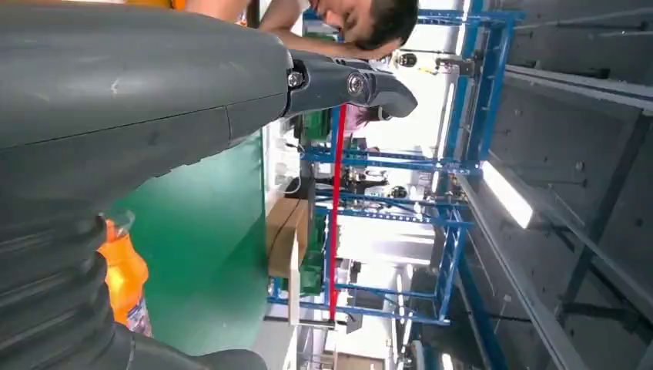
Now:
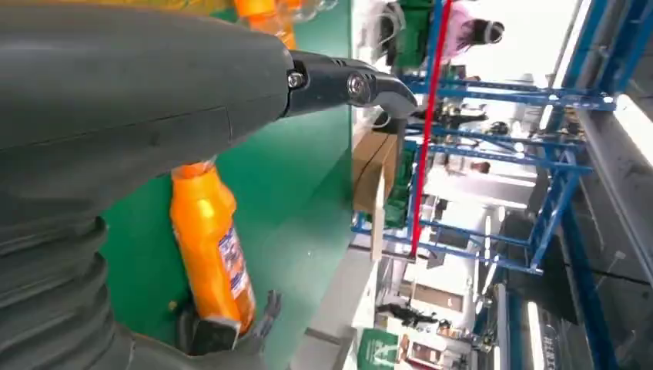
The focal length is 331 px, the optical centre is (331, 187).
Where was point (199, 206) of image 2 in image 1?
[109, 274]
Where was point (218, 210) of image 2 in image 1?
[128, 278]
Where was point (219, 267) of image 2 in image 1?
hidden
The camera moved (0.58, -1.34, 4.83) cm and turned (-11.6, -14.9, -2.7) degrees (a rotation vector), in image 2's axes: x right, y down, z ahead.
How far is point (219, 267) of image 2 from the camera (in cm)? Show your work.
Same point in image 1: hidden, so can't triangulate
Depth ≈ 40.9 cm
